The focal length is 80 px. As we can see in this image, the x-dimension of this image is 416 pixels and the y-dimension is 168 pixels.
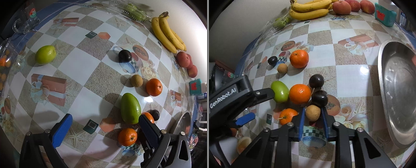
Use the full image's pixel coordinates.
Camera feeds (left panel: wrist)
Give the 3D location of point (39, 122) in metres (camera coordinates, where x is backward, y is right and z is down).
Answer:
(-0.113, -0.135, 0.065)

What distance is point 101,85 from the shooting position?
0.484ft

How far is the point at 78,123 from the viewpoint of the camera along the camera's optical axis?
0.130m

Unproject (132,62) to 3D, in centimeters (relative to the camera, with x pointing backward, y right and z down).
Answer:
(-16.7, 6.4, -6.5)

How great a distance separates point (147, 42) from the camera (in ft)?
0.614

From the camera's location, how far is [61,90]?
0.131 m

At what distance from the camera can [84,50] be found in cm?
14.9

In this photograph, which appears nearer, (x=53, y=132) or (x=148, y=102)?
(x=53, y=132)

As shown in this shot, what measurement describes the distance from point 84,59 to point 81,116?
111mm

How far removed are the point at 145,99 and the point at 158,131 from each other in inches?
4.39

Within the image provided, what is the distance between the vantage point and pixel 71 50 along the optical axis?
144 millimetres

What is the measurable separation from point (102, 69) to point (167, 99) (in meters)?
0.201

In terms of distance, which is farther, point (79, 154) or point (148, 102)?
point (148, 102)

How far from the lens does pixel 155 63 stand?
0.603ft

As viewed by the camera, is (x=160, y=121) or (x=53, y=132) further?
(x=160, y=121)

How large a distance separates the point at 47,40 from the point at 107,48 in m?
0.161

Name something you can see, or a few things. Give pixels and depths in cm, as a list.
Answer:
- mango [130,108]: 12.0 cm
- orange [127,137]: 11.6 cm
- green fruit [45,55]: 10.3 cm

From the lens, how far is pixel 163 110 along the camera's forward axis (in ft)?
0.567
